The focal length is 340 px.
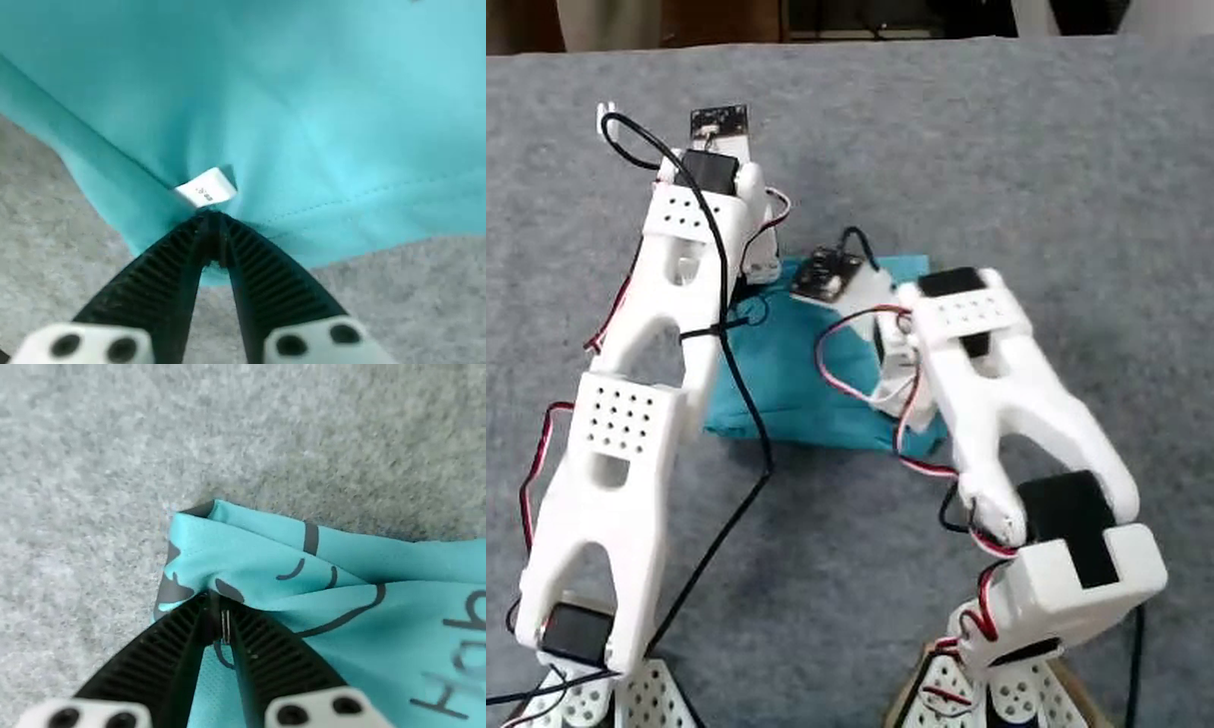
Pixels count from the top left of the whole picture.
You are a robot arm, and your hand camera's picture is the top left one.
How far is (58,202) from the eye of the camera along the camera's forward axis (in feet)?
0.423

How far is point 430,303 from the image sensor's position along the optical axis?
0.147 metres

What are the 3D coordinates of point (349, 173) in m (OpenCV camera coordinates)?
(0.038, -0.001, 0.119)

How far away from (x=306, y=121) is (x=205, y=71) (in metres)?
0.036

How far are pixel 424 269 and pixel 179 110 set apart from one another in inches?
4.48

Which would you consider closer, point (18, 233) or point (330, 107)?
point (330, 107)

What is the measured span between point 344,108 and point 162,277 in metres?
0.076

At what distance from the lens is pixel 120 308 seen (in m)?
0.084

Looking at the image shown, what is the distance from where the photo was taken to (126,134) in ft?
0.386

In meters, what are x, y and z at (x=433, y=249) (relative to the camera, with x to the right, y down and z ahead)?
(0.075, 0.028, 0.134)

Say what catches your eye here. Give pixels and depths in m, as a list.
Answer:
- white label (206, 187): 0.124 m

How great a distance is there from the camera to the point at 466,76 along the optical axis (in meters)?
0.105

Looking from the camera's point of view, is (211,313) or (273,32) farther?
(211,313)

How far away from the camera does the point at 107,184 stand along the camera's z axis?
4.84 inches

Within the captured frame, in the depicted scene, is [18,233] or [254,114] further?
[18,233]

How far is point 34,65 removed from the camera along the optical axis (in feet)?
0.353

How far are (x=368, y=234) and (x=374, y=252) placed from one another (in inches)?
0.42

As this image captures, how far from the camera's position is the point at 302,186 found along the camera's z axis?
4.81 inches
